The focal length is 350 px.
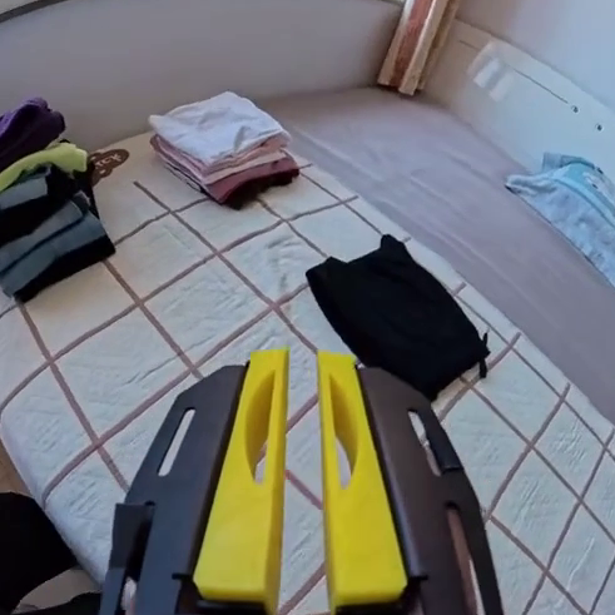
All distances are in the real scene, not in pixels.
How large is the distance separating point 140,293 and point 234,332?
0.715 feet

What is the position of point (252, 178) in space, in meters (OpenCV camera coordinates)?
(-0.139, -0.336, 0.893)

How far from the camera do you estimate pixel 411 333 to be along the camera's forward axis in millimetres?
718

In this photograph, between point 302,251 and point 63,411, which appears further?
point 302,251

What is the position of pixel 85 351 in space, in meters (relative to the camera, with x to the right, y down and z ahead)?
(-0.410, 0.060, 0.575)

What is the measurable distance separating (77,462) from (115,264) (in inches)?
16.90

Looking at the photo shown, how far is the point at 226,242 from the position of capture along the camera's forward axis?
2.644 feet

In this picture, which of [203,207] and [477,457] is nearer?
[477,457]

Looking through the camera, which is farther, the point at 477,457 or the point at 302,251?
the point at 302,251

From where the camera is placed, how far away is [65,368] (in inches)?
21.50

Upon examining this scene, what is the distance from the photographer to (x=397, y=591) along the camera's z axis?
0.049 metres

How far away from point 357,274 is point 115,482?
0.634m

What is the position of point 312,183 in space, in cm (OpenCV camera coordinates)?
(1.4, -36.6, 102.6)

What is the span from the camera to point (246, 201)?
0.910m

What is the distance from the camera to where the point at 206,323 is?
2.156 ft

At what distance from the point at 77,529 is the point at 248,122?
0.988 meters

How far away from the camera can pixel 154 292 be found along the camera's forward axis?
685 mm

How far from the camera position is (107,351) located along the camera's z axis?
1.913 feet

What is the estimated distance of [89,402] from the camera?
1.693 feet

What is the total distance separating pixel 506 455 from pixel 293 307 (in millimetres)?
540

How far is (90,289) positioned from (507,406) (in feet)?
3.067
